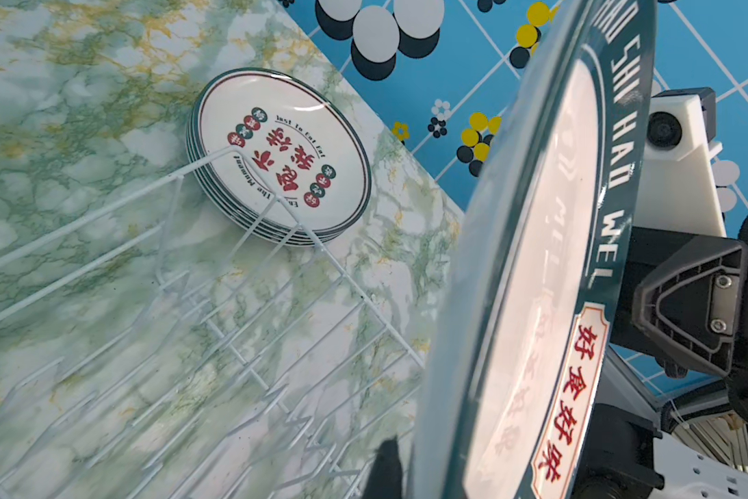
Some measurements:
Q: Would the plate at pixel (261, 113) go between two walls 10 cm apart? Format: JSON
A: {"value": false}
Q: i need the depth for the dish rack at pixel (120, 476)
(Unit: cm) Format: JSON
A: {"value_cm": 30.5}
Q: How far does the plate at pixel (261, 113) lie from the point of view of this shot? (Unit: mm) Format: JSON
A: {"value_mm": 513}
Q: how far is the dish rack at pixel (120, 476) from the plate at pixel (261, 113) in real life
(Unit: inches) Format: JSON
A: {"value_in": 13.2}
